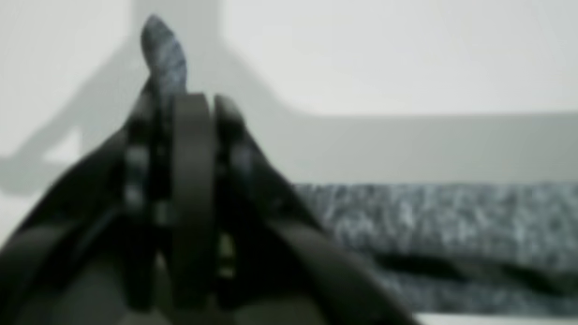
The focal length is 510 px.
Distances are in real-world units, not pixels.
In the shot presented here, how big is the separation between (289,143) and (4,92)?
4.75 inches

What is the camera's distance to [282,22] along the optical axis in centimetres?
18.7

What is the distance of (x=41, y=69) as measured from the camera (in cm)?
19.4

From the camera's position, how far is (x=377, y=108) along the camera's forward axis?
18.2cm

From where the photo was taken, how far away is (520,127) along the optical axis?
0.582 ft

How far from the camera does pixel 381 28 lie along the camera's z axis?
7.24 inches

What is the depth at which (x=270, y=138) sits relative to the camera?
18.6 cm

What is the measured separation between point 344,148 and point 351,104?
0.015 m

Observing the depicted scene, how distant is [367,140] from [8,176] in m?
0.143

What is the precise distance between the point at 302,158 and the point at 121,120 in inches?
2.80

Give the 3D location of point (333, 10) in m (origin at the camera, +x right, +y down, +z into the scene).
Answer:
(0.014, -0.053, 0.186)

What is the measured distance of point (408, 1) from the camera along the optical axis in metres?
0.183

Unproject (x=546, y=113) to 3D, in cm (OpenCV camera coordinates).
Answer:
(7.7, -1.5, 17.6)

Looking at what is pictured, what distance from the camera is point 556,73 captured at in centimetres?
17.7

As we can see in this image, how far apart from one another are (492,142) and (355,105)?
0.043 metres

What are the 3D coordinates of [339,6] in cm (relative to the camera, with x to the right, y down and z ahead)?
(1.6, -5.4, 18.6)

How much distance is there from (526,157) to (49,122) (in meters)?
0.171

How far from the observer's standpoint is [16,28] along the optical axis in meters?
0.195
